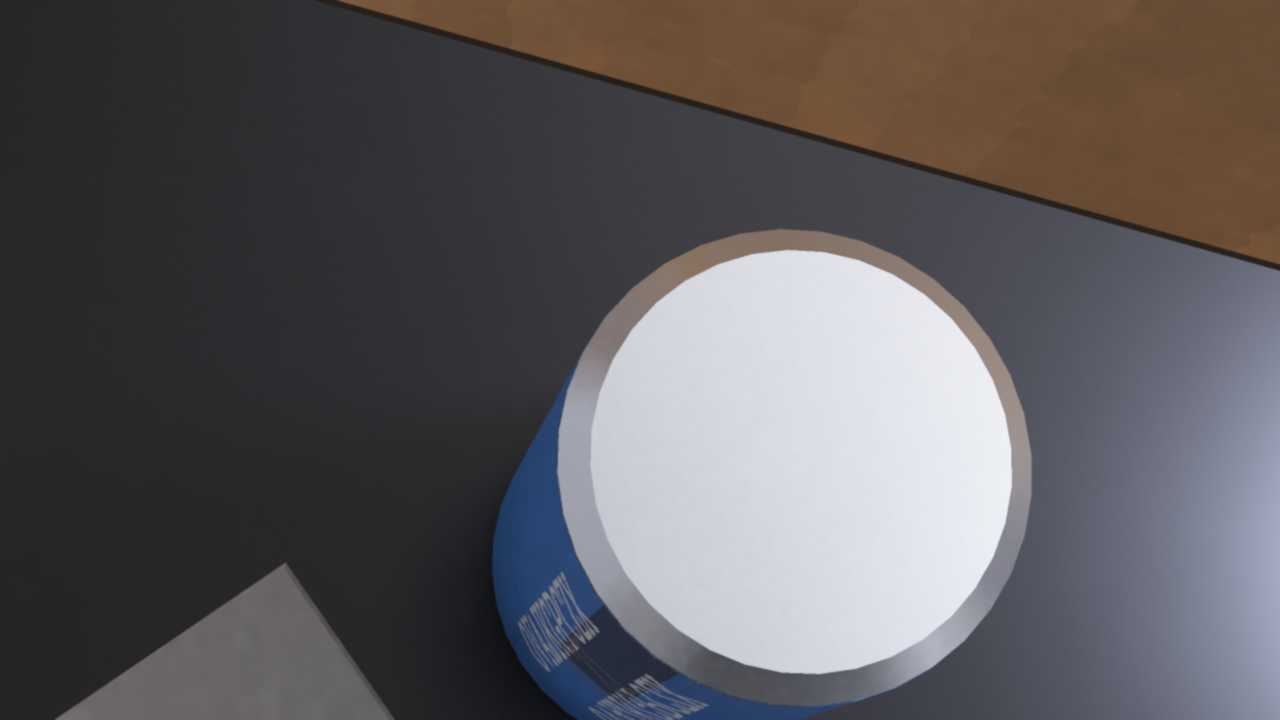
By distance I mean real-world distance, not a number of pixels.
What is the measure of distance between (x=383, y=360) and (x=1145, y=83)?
26.38 inches

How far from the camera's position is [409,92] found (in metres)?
0.471

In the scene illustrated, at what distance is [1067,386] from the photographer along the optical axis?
47.7cm

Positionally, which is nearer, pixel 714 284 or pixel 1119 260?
pixel 714 284

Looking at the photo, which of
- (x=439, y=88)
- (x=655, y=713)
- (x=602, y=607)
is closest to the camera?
(x=602, y=607)

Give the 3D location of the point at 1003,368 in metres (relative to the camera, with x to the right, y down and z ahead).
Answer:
(0.051, 0.001, 0.351)

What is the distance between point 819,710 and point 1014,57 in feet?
2.472

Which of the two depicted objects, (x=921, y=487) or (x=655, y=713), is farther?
(x=655, y=713)

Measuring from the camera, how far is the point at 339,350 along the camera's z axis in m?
0.460

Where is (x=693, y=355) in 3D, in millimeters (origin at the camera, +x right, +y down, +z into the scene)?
(7, -1, 342)

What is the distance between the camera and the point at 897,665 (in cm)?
33.9

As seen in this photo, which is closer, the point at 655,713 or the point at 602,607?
the point at 602,607

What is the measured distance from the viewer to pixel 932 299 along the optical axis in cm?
34.9

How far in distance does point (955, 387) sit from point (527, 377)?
13.3cm

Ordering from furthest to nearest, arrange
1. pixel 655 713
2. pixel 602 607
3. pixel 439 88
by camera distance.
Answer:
pixel 439 88 → pixel 655 713 → pixel 602 607

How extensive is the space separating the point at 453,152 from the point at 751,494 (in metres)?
0.151

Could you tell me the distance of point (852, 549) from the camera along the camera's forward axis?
340 millimetres

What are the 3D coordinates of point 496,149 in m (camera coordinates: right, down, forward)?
(-0.027, -0.039, 0.471)

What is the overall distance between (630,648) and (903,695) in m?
0.127

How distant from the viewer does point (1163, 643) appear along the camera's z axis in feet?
1.541

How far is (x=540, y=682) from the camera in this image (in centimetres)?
44.3

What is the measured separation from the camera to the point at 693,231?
47.3 cm

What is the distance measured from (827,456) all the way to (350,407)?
0.140 meters
